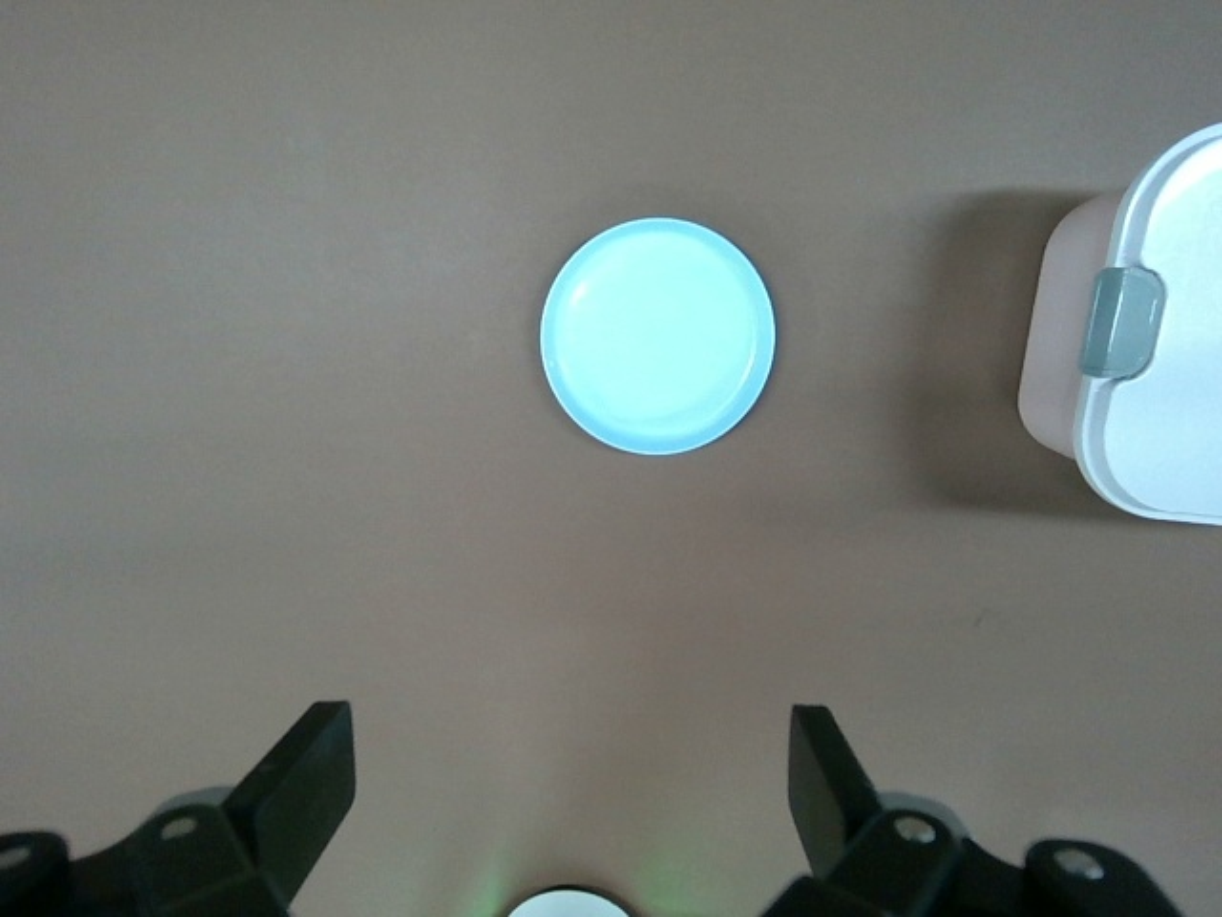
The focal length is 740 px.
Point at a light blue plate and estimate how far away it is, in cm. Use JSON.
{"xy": [659, 329], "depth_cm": 59.5}
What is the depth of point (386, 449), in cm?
63.5
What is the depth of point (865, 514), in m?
0.629
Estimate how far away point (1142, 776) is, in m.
0.669
